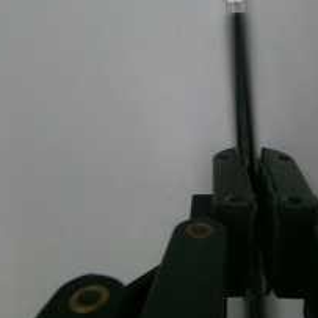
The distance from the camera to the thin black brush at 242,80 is 11.2 cm.
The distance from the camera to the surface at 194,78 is 11.5 cm.
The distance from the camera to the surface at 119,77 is 11.9 cm.
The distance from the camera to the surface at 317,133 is 10.6 cm.
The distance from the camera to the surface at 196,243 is 6.6 cm.
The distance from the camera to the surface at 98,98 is 12.0 cm.
